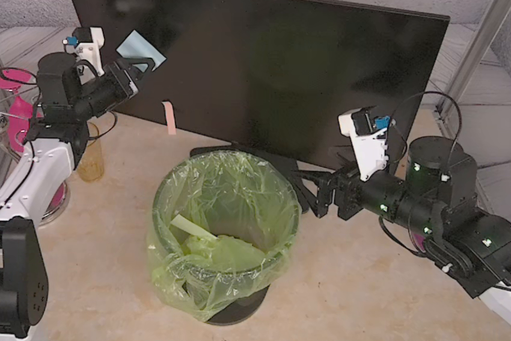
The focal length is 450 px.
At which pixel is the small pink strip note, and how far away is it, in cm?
(171, 121), 93.1 cm
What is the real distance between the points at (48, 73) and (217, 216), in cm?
41.8
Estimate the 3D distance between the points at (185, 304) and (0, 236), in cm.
30.9
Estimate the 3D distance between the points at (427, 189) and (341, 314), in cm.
45.9
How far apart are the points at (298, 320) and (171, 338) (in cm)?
24.6
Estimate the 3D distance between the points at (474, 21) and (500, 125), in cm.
25.2
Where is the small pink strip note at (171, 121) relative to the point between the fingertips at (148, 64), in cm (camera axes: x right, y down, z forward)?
3.7, 10.2, 8.1
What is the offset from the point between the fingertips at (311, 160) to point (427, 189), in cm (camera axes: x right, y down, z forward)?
9.1, 2.5, -17.7
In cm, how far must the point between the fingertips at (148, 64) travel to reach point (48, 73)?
22.3
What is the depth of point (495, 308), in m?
0.476
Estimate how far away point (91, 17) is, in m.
0.845
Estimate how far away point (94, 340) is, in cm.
85.3
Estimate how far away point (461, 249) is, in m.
0.486
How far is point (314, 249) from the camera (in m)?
0.967
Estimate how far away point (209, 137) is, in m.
0.955
